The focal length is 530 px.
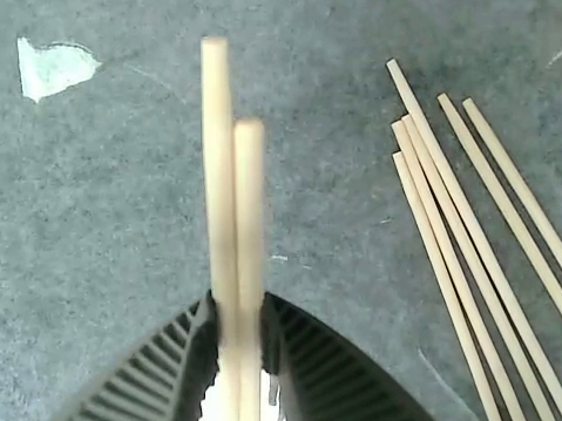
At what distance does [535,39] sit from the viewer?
25.2 centimetres

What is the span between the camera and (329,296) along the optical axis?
26.5 centimetres

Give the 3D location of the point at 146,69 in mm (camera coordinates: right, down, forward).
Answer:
(-68, -71, 266)

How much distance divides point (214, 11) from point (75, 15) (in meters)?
0.071

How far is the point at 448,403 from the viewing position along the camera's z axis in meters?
0.263

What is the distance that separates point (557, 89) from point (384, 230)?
0.102m

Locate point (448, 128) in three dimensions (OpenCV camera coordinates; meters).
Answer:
(0.080, -0.039, 0.257)

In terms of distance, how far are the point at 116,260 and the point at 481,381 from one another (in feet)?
0.629

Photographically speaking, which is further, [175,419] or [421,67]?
[421,67]

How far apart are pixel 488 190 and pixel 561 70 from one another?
0.207ft

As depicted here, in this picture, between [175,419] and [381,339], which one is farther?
[381,339]

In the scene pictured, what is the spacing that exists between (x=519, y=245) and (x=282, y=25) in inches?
6.11

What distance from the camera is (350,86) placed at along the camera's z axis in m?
0.259

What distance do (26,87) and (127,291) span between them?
117 mm

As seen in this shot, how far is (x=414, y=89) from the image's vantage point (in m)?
0.257

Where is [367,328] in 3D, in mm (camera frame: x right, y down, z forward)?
(43, 59, 264)

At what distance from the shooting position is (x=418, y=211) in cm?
25.8

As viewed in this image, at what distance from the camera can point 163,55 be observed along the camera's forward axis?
265 mm

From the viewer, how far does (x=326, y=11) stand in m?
0.258

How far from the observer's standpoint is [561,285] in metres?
0.256

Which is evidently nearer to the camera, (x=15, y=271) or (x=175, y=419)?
(x=175, y=419)
